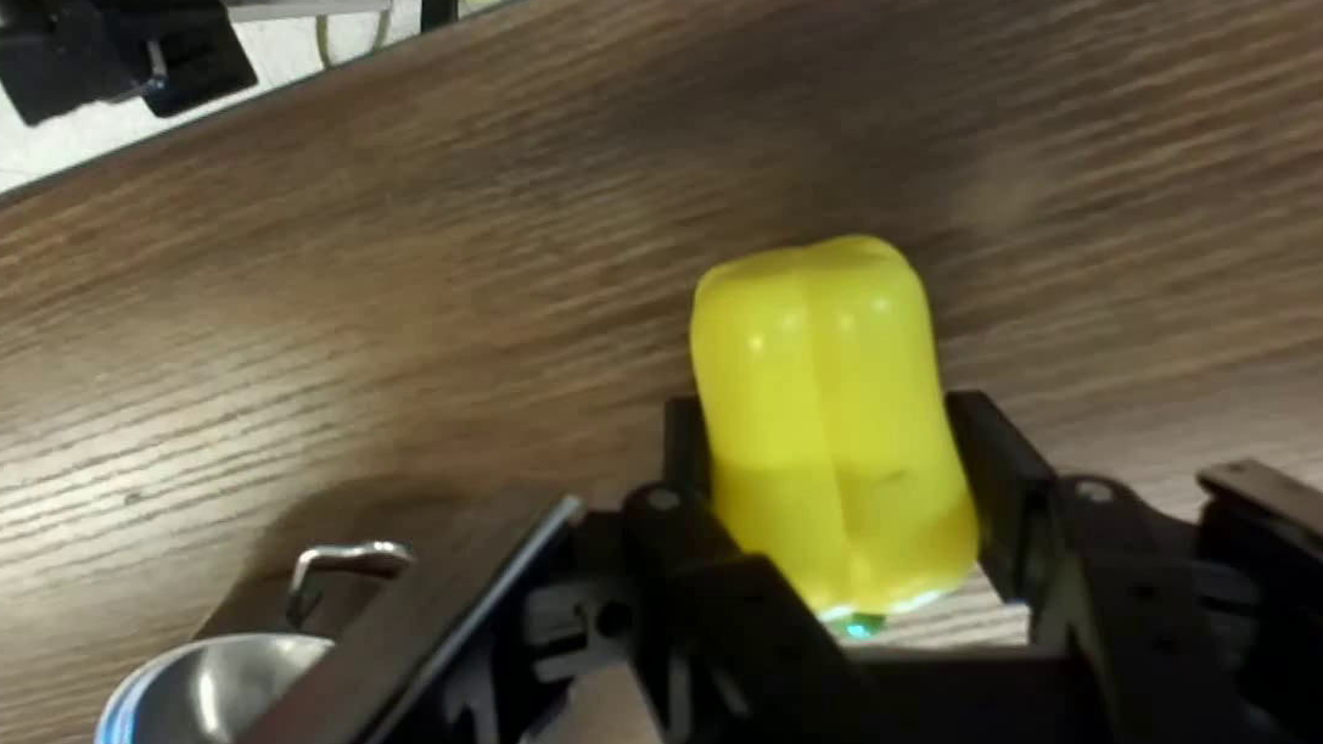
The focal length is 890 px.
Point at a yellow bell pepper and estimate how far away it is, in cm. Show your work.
Location: (819, 378)
Opposite edges: (711, 461), (944, 408)
Span in pixels = sqrt((944 - 711)^2 + (461 - 408)^2) = 239 px
True span: about 3.6 cm
Distance = focal length * true span / span in pixels = 890 * 3.6 / 239 = 13.4 cm
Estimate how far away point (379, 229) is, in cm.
17.3
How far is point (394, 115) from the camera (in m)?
0.16
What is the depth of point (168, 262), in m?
0.18
